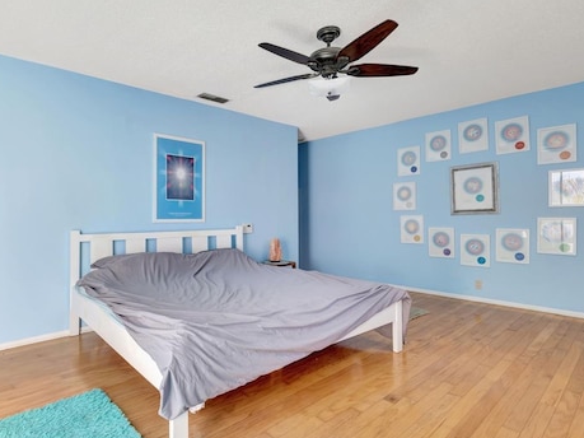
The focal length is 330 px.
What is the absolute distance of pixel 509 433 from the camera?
1.88 m

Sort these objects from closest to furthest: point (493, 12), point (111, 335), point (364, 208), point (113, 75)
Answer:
point (111, 335), point (493, 12), point (113, 75), point (364, 208)

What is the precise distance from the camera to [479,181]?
14.8ft

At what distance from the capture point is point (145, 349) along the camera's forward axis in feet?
5.34

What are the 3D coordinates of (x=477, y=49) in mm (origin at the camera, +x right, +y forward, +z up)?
(1506, 2978, 1417)

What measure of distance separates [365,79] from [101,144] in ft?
8.94

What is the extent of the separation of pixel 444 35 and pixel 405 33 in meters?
0.31

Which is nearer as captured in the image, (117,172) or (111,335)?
(111,335)

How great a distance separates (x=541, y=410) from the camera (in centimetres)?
211

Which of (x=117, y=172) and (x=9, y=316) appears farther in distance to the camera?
(x=117, y=172)

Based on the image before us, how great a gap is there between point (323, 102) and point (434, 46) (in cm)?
146

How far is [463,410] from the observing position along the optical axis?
2056 mm

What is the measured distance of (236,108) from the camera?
418 centimetres

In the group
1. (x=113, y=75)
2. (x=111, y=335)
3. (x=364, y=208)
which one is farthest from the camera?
(x=364, y=208)

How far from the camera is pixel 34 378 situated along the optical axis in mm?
2079

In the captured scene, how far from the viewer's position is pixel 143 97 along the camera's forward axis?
3.33 metres

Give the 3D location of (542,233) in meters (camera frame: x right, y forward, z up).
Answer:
(2.71, 4.14, -0.15)

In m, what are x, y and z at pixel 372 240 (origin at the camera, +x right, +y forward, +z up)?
(1.18, 5.42, -0.31)

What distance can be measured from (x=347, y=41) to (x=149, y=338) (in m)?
2.50

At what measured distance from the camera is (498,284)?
4.42m

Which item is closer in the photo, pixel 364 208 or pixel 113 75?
pixel 113 75

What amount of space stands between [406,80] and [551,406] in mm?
2880

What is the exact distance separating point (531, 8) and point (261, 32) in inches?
71.3
